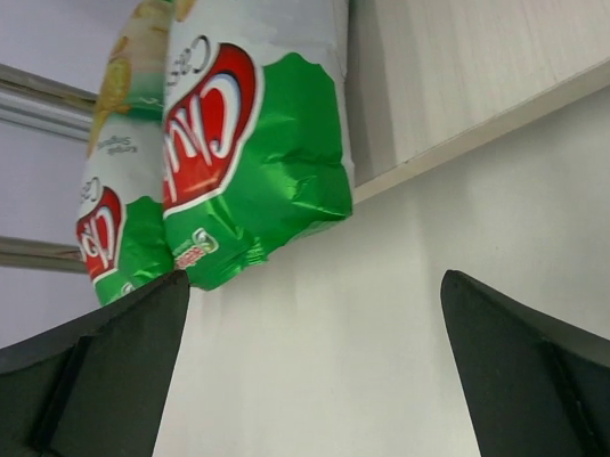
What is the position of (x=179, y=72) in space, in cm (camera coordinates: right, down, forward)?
(-6.3, -7.9, 22.5)

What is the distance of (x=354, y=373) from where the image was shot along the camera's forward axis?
0.296 meters

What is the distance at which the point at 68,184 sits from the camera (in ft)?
2.532

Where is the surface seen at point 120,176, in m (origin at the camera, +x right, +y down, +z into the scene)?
(-0.126, -0.036, 0.307)

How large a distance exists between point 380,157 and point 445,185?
6.6 cm

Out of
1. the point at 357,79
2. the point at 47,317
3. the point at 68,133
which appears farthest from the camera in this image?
the point at 68,133

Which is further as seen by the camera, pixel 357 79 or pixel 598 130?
pixel 357 79

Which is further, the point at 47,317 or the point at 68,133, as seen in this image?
the point at 68,133

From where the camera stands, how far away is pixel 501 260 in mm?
227

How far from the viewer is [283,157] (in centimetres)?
17.5

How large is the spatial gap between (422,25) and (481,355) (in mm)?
162

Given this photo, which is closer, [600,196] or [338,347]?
[600,196]

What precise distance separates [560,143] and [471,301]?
0.135 metres

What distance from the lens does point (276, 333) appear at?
376 millimetres

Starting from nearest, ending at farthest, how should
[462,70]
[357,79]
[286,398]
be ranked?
[462,70] → [357,79] → [286,398]

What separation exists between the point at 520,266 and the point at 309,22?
0.154m

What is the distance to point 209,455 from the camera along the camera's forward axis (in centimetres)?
42.9

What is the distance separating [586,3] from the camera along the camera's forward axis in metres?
0.149

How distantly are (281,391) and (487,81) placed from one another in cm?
27.6

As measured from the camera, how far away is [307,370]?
1.100ft

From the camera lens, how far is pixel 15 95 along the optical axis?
0.411 meters

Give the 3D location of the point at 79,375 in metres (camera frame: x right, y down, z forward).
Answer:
(-0.043, 0.028, 0.085)

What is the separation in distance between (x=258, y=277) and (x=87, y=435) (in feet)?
1.069
